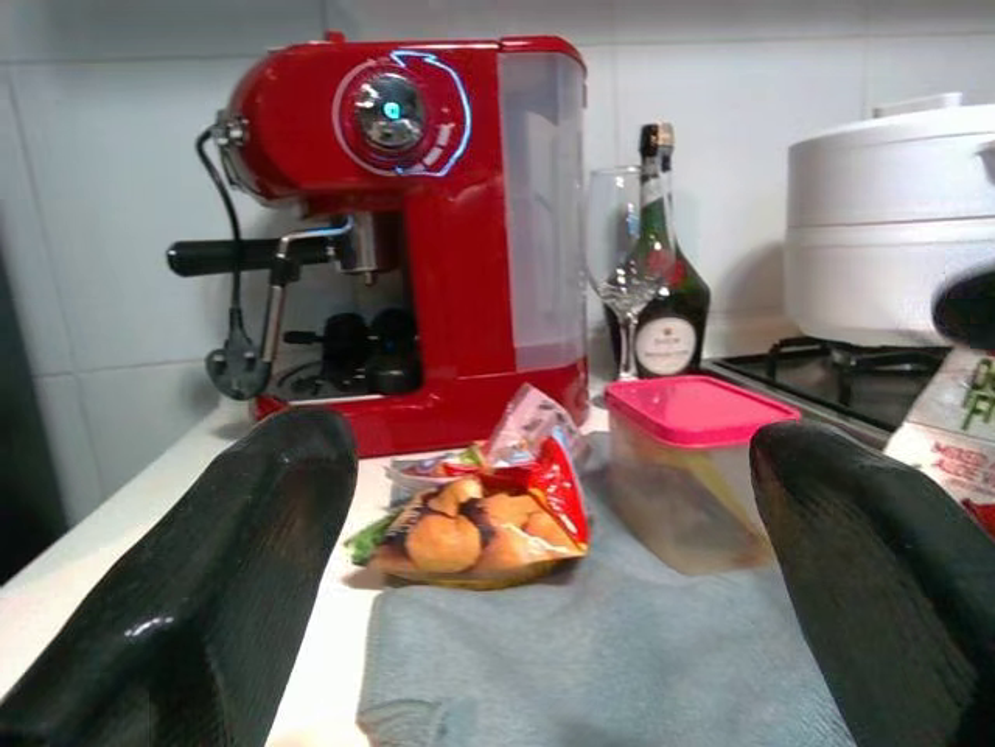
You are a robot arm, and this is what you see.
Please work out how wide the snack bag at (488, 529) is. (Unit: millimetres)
Maybe 49 millimetres.
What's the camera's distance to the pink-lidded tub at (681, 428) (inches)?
About 10.0 inches.
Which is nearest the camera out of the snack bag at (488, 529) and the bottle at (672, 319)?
Pretty sure it's the snack bag.
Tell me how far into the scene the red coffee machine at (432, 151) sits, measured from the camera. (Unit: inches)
I'd say 16.3 inches.
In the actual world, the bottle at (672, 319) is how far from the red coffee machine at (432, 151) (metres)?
It's about 0.269 metres.
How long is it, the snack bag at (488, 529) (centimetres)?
8.6 centimetres, roughly.
